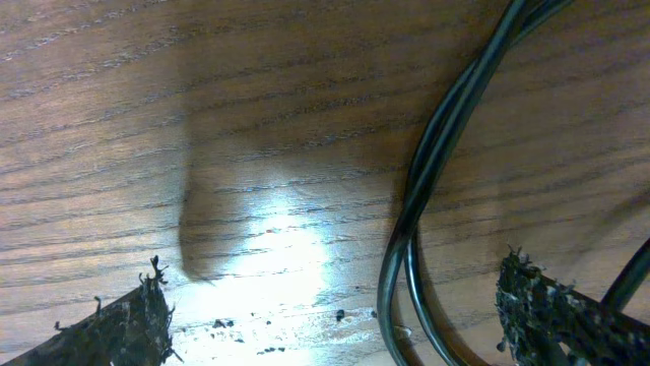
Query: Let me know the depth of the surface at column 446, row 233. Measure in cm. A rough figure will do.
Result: 10 centimeters
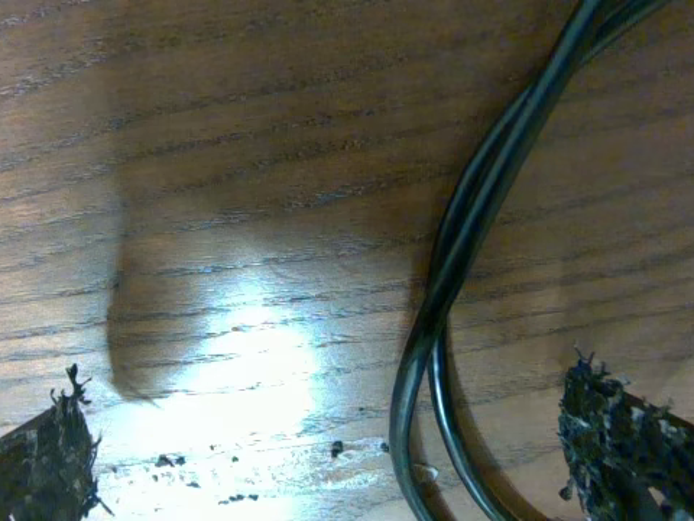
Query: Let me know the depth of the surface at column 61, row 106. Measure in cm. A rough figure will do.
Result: 8 centimeters
